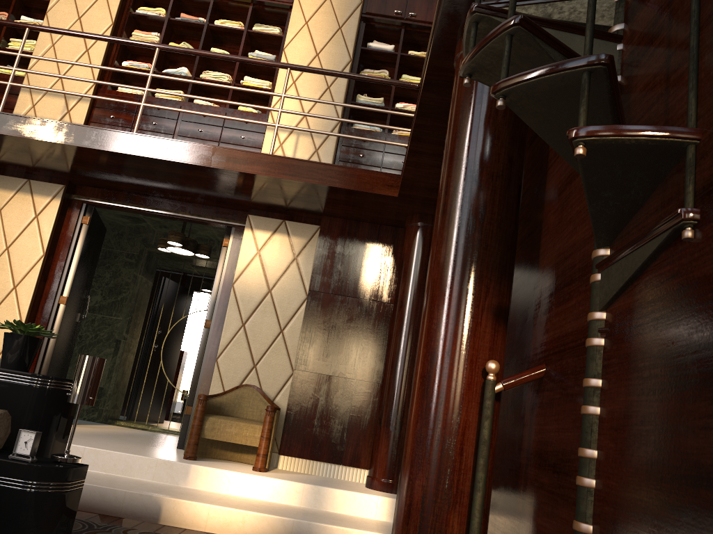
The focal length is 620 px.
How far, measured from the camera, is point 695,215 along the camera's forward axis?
45.6 inches

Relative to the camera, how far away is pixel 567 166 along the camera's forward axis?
2.06 metres

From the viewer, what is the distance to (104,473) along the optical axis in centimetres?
374

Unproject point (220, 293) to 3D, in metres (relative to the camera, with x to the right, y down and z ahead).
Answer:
(-1.09, 0.21, 4.94)

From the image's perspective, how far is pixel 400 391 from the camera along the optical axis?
416 centimetres

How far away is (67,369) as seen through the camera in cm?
547

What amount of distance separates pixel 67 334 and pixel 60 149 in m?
1.65

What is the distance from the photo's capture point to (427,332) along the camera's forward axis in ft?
6.98

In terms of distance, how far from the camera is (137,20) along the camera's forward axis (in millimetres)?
5630

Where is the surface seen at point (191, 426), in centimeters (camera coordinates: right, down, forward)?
(-110, 106, 409)

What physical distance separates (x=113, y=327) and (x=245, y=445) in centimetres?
262

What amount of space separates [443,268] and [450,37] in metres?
0.97

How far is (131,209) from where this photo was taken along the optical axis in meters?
5.07

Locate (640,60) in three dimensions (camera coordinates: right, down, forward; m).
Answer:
(0.72, -0.53, 1.57)

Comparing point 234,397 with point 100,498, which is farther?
point 234,397

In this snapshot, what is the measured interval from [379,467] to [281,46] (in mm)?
3642

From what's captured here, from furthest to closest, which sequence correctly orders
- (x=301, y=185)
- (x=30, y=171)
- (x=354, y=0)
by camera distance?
(x=354, y=0)
(x=30, y=171)
(x=301, y=185)

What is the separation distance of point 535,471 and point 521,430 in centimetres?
24

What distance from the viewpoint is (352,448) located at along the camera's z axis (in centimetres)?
443

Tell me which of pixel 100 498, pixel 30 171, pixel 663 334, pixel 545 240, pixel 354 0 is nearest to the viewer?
pixel 663 334

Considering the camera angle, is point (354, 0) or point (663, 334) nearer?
point (663, 334)

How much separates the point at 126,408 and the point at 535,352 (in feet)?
17.8

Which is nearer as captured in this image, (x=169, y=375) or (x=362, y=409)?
(x=362, y=409)
